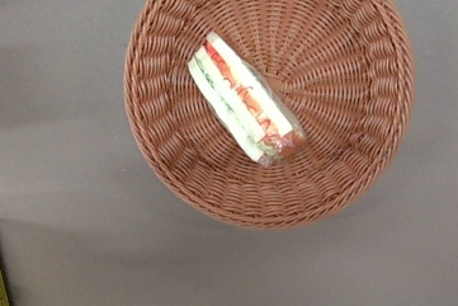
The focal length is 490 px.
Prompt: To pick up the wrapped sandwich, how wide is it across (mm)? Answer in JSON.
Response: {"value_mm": 55}

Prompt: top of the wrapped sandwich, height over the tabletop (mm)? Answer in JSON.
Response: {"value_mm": 131}

